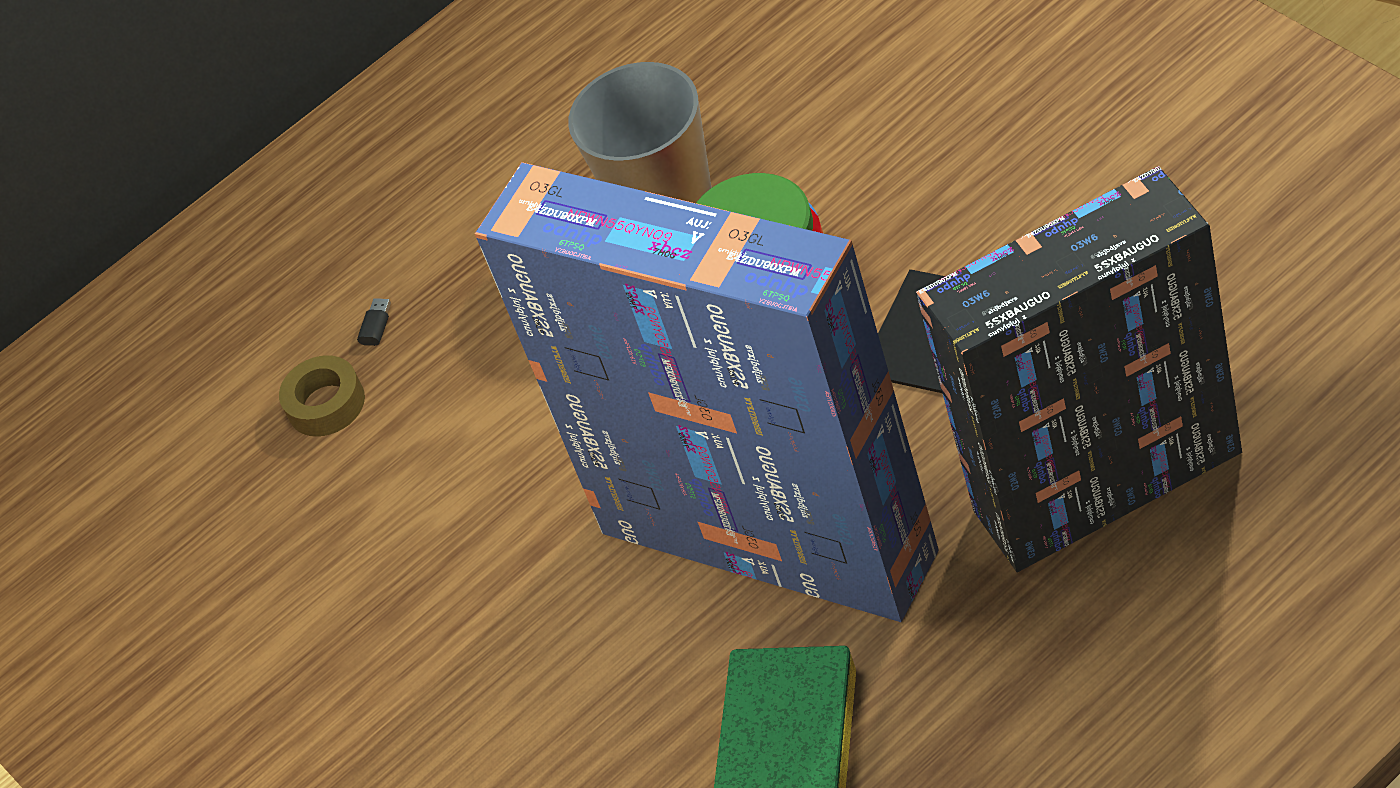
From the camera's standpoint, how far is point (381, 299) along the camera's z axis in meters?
2.095

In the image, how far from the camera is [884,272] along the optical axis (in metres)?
2.018

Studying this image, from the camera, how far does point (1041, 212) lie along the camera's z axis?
202.0 centimetres

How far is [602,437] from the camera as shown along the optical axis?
1.832 m

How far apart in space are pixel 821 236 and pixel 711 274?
63 millimetres

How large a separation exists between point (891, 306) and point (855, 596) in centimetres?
23.7

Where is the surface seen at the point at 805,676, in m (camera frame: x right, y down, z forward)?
(0.062, 0.167, 1.803)

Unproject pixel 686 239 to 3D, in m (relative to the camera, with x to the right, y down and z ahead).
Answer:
(-0.007, -0.085, 1.672)

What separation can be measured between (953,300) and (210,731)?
21.94 inches

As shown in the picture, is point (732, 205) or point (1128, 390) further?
point (732, 205)

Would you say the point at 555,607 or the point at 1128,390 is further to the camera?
the point at 555,607

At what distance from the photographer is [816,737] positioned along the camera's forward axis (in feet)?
5.823

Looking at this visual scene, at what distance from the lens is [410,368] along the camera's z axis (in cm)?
206.0

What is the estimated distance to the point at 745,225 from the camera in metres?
1.669

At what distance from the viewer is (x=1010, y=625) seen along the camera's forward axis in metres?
1.824

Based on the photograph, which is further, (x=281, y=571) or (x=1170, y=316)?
(x=281, y=571)

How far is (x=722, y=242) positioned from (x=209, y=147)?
0.704m

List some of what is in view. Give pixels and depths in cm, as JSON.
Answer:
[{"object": "cup", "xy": [641, 126], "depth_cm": 206.7}]
